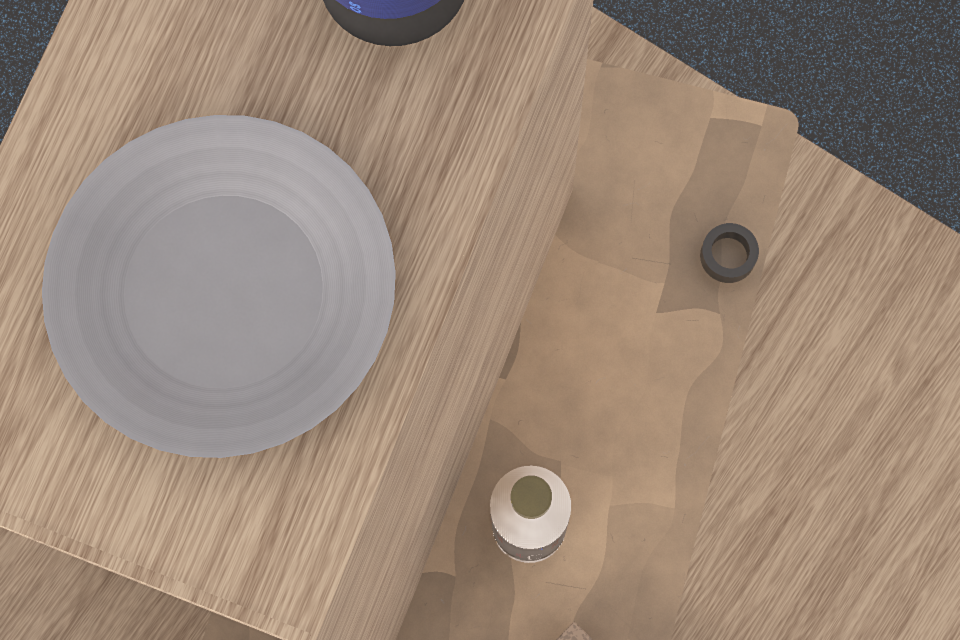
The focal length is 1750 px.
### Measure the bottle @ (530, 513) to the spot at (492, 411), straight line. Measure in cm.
21.2

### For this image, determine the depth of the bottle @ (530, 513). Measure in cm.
125.5

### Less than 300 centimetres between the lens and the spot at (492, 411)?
yes

